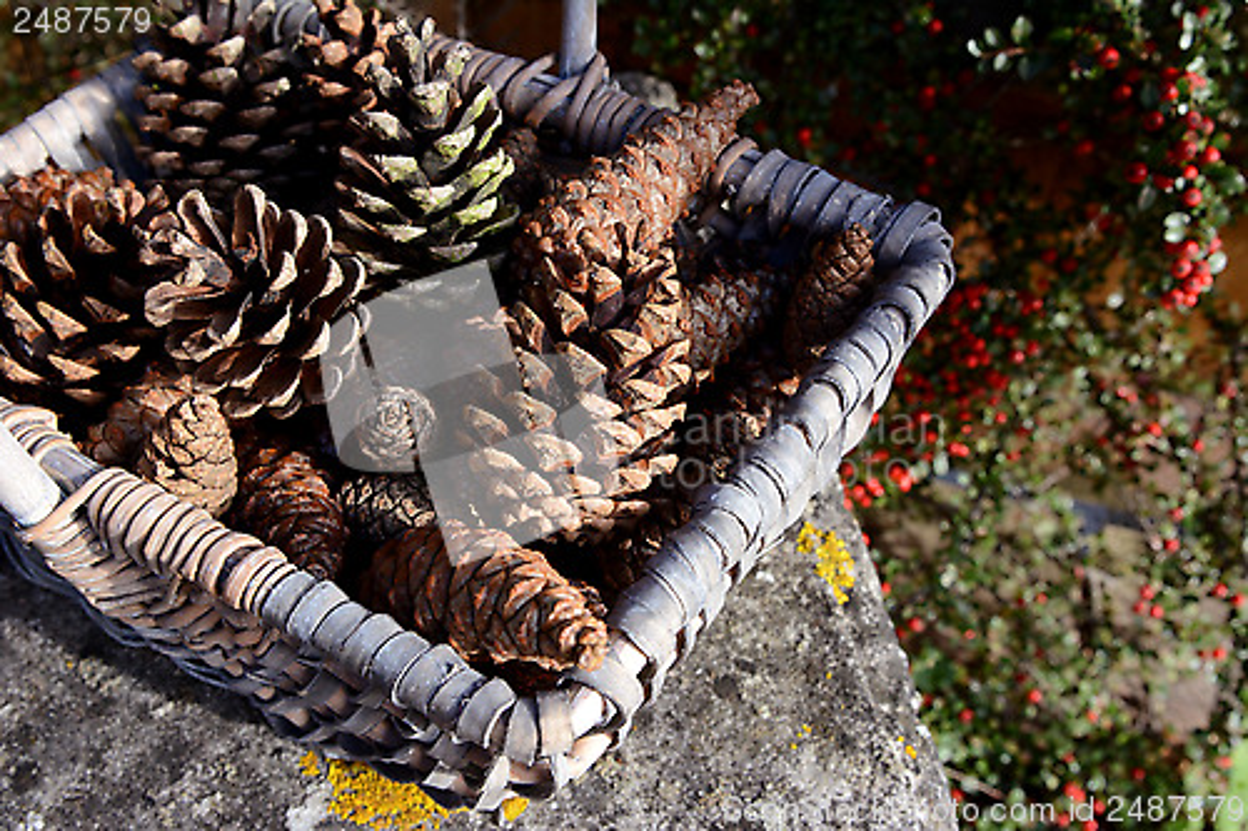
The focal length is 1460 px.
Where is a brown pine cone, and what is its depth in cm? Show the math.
Pixel: (485, 597)
Edge pixels: (373, 560), (605, 640)
Apparent size = √((605 - 373)² + (640 - 560)²) = 245 px
Actual size ≈ 6.9 cm
Depth = focal length × actual size / apparent size = 1460 × 6.9 / 245 = 41.1 cm
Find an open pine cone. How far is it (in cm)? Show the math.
Pixel: (423, 163)
Edge pixels: (415, 270), (433, 23)
Apparent size = √((433 - 415)² + (270 - 23)²) = 248 px
Actual size ≈ 7.9 cm
Depth = focal length × actual size / apparent size = 1460 × 7.9 / 248 = 46.5 cm
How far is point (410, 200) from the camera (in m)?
0.47
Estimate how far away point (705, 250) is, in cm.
54.3
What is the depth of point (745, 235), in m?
0.54
